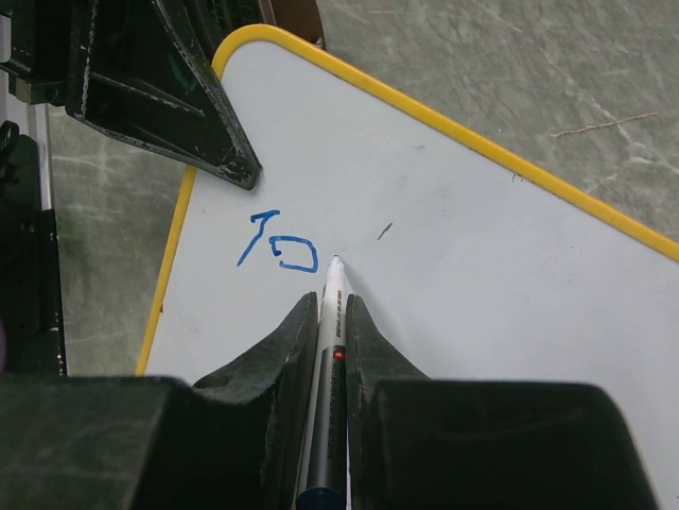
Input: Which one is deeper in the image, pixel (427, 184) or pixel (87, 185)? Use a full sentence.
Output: Looking at pixel (87, 185) and pixel (427, 184), the one further back is pixel (87, 185).
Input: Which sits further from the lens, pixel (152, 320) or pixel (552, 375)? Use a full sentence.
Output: Comparing pixel (152, 320) and pixel (552, 375), the more distant object is pixel (152, 320).
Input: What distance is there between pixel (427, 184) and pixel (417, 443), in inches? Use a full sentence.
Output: Between pixel (427, 184) and pixel (417, 443), the distance is 6.4 in.
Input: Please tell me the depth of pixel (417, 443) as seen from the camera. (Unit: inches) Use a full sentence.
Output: Pixel (417, 443) has a depth from the camera of 1.2 in.
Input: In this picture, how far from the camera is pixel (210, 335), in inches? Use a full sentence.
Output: The range from the camera to pixel (210, 335) is 10.3 in.
